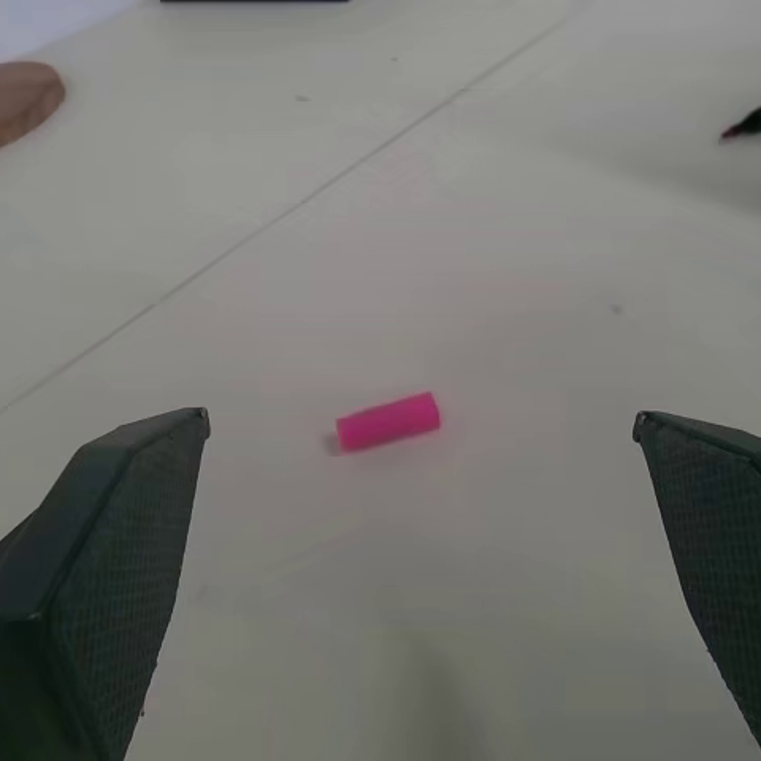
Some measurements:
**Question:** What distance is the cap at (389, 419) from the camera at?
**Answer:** around 18.9 centimetres

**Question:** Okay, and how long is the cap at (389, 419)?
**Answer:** around 3.1 centimetres

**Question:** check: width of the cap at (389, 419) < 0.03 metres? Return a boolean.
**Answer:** true

